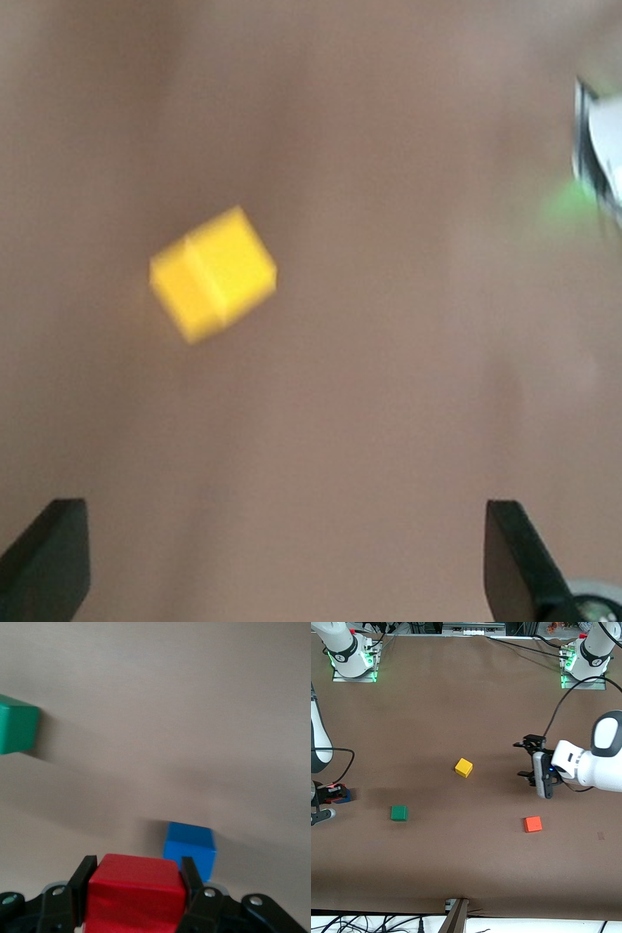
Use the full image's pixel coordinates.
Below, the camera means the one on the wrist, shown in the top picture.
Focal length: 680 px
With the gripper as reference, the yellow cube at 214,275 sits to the left.
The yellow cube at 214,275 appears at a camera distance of 39.9 cm.
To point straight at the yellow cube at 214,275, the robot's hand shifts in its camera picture up.
